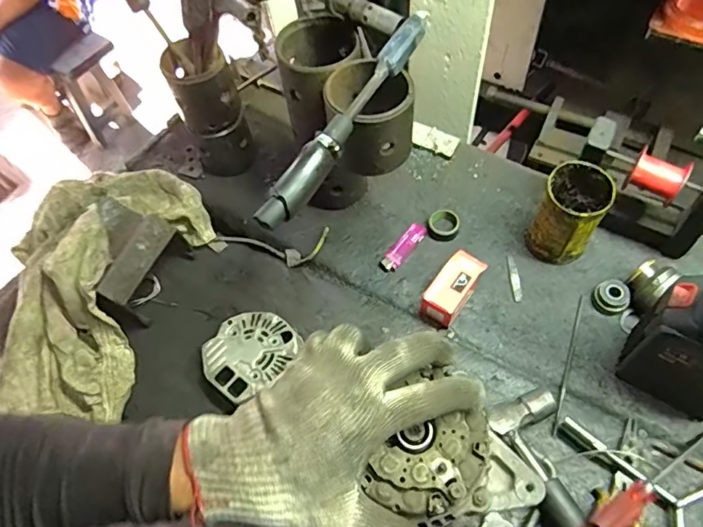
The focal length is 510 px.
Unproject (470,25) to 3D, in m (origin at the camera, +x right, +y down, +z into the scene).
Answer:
(0.177, -0.351, 0.758)

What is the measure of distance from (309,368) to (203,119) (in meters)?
0.454

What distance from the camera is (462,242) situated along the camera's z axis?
682 mm

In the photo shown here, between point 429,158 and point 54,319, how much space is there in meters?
0.534

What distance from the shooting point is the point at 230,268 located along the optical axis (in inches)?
27.71

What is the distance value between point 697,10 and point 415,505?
73.9 centimetres

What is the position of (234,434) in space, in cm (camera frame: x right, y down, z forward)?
(-7.1, 10.4, 30.9)

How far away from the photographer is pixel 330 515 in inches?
11.63

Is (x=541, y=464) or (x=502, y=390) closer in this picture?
(x=541, y=464)

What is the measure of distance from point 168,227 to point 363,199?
0.258 metres

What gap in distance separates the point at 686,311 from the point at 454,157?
0.387m

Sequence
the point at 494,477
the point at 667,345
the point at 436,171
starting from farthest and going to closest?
the point at 436,171 > the point at 667,345 > the point at 494,477

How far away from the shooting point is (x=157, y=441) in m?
0.311

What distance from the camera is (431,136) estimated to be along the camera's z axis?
75.3cm

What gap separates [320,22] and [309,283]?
308 millimetres

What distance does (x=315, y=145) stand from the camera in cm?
45.5

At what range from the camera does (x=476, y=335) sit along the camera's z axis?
0.610m

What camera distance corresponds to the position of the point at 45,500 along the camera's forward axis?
0.983ft

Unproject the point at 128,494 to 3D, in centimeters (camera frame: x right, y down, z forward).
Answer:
(-12.9, 13.5, 29.7)

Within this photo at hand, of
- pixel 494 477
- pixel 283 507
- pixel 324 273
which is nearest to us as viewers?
pixel 283 507

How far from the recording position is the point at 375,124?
19.36 inches

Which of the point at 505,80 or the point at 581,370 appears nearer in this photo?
the point at 581,370

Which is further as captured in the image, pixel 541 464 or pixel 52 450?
pixel 541 464
